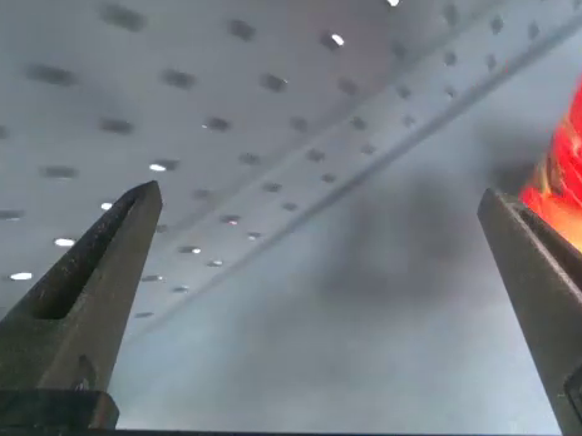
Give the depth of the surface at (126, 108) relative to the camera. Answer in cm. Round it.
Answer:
13 cm
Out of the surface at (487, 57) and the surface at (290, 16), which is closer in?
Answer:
The surface at (290, 16)
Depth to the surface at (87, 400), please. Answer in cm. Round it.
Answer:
6 cm
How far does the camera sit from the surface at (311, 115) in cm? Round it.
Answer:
17 cm
